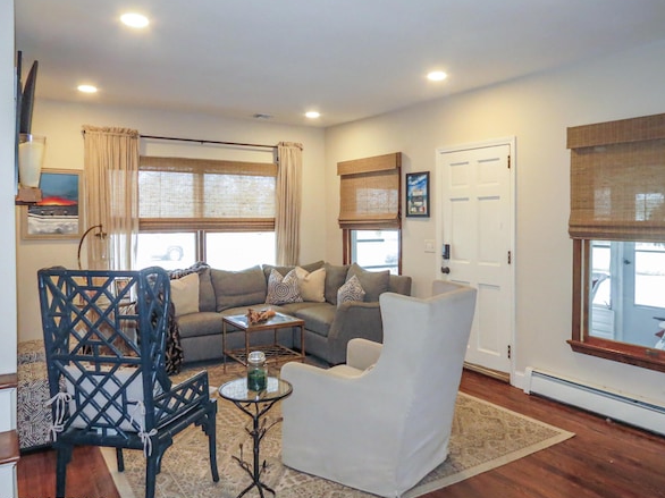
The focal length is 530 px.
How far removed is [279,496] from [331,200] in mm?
4562

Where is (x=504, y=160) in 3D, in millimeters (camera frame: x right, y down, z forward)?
(1464, -753, 4477)

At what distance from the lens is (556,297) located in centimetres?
409

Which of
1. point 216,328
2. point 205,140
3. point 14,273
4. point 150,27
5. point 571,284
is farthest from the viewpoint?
point 205,140

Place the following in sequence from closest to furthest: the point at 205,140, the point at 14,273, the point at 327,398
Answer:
the point at 14,273 < the point at 327,398 < the point at 205,140

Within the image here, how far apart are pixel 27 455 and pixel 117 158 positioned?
3181 mm

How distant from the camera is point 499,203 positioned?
454 centimetres

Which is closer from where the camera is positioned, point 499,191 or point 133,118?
point 499,191

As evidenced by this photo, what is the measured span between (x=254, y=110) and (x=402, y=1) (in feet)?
10.3

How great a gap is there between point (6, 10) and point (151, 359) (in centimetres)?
140

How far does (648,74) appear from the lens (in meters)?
3.49

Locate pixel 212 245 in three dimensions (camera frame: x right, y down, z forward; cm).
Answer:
(-140, -4, 619)

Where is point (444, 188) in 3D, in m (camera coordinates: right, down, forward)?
(1.08, -0.58, 5.09)

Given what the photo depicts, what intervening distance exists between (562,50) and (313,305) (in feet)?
10.9

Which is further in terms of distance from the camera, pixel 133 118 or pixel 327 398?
pixel 133 118

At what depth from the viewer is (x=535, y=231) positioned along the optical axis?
4.23 metres

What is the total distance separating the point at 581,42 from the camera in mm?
3456

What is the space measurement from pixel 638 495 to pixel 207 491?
219 centimetres

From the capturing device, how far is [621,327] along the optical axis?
3773 mm

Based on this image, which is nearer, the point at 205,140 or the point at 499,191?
the point at 499,191

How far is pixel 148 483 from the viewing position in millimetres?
2234

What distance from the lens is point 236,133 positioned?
625 cm

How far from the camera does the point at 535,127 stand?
4.22 m
